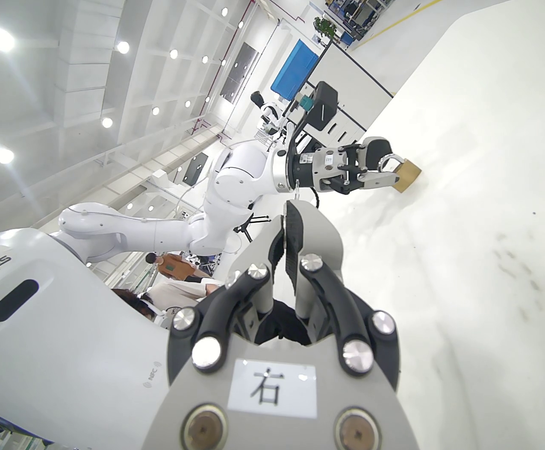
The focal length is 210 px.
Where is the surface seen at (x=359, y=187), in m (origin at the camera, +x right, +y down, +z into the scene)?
(0.130, -0.057, 0.295)

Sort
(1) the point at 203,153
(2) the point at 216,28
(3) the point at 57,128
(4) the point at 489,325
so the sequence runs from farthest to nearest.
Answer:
(1) the point at 203,153 → (2) the point at 216,28 → (3) the point at 57,128 → (4) the point at 489,325

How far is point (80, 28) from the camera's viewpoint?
2.155 m

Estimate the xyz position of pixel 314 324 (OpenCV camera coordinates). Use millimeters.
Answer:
(18, 41, 86)

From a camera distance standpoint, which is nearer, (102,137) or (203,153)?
(102,137)

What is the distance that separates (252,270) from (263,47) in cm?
633.0

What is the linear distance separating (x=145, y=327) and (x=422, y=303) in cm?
43.6

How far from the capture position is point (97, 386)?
27.9 cm

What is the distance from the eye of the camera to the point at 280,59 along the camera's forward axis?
4760 mm

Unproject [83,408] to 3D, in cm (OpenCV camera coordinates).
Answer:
(-25.5, 25.0, 26.0)

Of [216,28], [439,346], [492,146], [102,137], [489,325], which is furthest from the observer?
[216,28]

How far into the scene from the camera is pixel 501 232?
0.161 m

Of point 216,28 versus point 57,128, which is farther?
point 216,28

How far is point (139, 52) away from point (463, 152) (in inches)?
182.51

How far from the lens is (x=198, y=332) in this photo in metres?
0.071

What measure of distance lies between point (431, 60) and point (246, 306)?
0.595m

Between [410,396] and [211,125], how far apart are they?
645.4cm

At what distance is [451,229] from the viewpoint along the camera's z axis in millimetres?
206

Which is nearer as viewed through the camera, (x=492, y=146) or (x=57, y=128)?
(x=492, y=146)

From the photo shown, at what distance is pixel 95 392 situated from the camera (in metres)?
0.273

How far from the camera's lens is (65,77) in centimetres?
239.5

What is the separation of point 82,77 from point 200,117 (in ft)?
10.077

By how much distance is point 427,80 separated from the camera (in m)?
0.367
